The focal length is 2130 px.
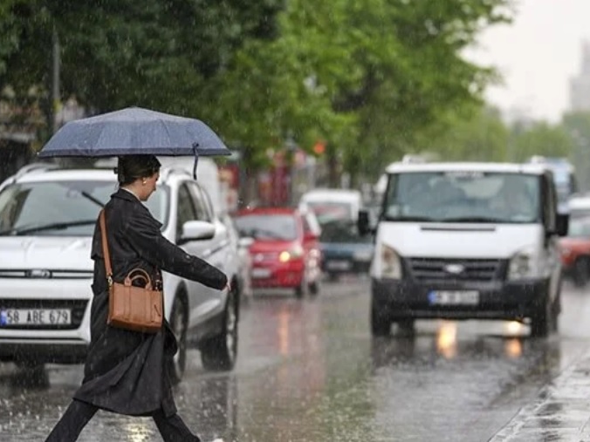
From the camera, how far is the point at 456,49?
63732 mm

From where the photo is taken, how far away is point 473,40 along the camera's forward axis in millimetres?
63823

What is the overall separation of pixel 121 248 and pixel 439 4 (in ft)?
174

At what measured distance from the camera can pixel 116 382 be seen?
949cm

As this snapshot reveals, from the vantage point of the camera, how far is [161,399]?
9534 millimetres

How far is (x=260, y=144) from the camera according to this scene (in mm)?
44503

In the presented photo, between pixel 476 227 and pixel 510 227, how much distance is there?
0.35 m

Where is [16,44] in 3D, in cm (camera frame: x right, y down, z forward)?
(-358, -228, 2739)

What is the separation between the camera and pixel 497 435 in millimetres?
12097

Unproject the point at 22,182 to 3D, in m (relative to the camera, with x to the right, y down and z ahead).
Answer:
(-2.14, -0.30, 16.70)

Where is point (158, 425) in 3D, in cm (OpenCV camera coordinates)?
(-62, 93, 968)

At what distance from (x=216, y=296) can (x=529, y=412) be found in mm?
4795

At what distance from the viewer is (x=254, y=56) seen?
37.3 meters

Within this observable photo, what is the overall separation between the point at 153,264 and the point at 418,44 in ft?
177

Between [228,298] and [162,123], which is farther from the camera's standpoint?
[228,298]

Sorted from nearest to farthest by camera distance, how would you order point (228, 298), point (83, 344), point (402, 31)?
1. point (83, 344)
2. point (228, 298)
3. point (402, 31)

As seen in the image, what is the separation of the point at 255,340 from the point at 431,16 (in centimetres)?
4046

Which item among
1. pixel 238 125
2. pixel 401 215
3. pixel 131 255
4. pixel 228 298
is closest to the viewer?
pixel 131 255

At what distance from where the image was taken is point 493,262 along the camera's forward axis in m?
22.0

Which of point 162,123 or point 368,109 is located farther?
point 368,109

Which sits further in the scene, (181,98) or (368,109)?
(368,109)

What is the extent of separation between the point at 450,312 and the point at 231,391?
262 inches

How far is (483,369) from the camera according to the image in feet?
60.2
